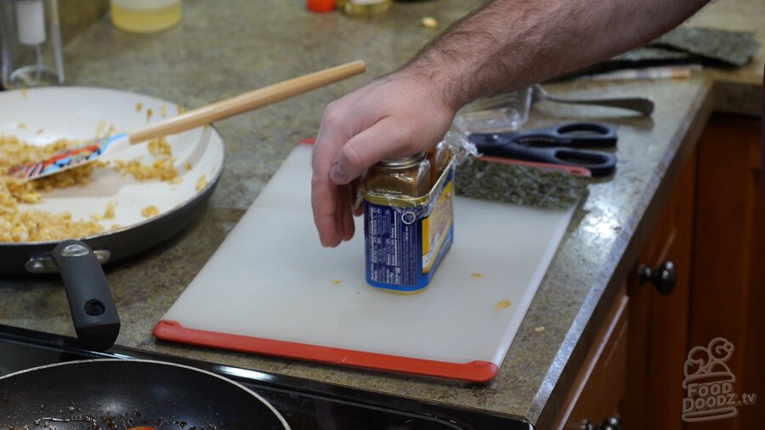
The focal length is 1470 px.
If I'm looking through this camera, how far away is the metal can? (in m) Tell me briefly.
1.18 m from the camera.
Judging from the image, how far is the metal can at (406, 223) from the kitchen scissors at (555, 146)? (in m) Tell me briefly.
approx 0.32 m
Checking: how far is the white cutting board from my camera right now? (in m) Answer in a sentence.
The white cutting board sits about 1.21 m away.
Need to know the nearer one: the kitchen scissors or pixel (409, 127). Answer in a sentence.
Pixel (409, 127) is in front.
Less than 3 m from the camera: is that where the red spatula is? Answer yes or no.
Yes
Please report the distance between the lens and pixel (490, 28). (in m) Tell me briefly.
About 1.25 m from the camera.
